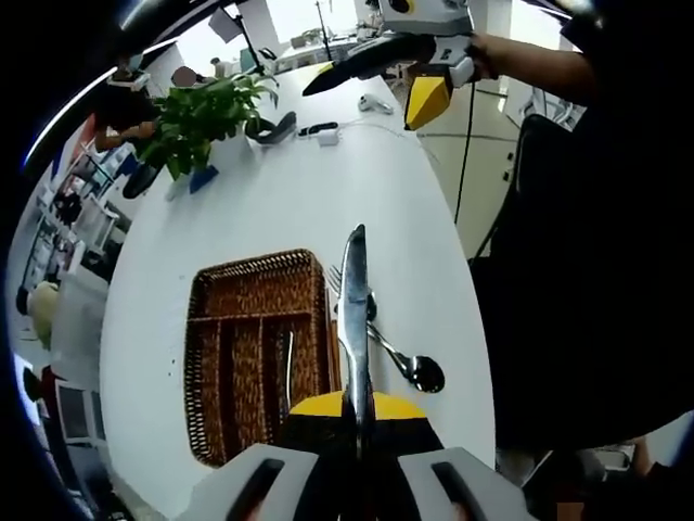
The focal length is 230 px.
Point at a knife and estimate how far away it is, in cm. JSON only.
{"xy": [358, 396], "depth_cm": 9.9}
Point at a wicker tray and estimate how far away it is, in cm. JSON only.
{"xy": [249, 301], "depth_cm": 36.5}
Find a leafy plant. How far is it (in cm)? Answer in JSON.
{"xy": [208, 113], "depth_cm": 34.1}
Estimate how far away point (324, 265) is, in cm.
38.0
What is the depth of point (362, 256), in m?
0.142
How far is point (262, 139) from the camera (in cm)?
54.5
